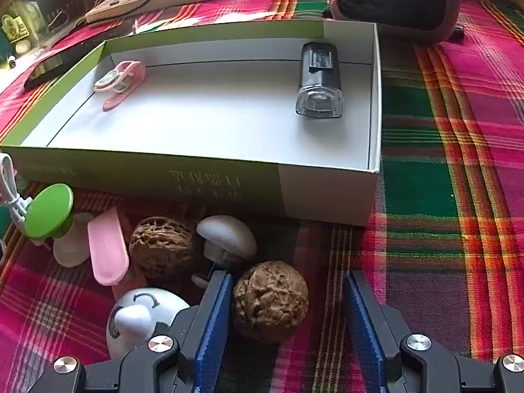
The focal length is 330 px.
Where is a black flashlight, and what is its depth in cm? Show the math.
Position in the image: (320, 82)
Endpoints: (300, 79), (340, 81)
Apparent size = sqrt((340 - 300)**2 + (81 - 79)**2) = 40 px
Actual size ~ 2.4 cm
Distance = focal length * actual size / apparent size = 330 * 2.4 / 40 = 19.8 cm
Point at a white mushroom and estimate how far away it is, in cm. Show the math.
Position in the image: (228, 240)
Endpoints: (219, 215), (235, 267)
Apparent size = sqrt((235 - 219)**2 + (267 - 215)**2) = 54 px
Actual size ~ 2.1 cm
Distance = focal length * actual size / apparent size = 330 * 2.1 / 54 = 12.8 cm
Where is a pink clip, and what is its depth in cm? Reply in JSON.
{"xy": [120, 82], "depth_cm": 22.4}
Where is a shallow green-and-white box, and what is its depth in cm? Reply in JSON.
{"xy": [326, 189], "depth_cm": 12.9}
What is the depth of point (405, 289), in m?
0.124
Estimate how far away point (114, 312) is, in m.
0.108
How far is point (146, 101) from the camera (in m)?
0.228
